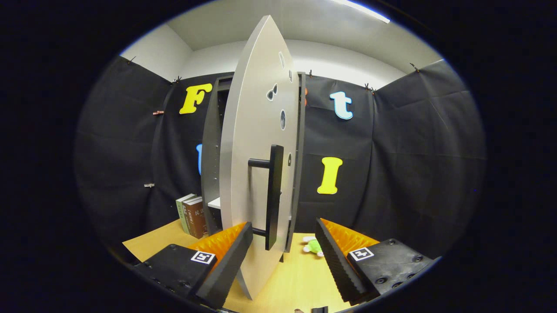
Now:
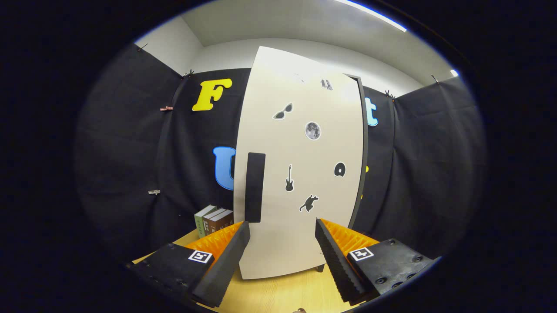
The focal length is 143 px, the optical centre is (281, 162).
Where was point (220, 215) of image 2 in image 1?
[196, 201]
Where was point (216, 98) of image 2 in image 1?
[198, 102]
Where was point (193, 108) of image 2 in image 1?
[180, 112]
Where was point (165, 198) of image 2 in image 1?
[158, 190]
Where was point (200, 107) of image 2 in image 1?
[186, 110]
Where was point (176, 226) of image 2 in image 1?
[166, 214]
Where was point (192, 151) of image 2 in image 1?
[179, 148]
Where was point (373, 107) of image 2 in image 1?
[348, 100]
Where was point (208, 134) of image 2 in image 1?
[192, 133]
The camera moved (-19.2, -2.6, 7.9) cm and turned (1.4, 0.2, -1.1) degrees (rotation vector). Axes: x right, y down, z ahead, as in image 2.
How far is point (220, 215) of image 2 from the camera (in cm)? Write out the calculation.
Same point in image 1: (196, 201)
Lens distortion: too large to triangulate
Depth ≈ 56.1 cm
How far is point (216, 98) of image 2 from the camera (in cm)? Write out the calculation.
Same point in image 1: (198, 102)
Lens distortion: too large to triangulate
Depth ≈ 82.9 cm
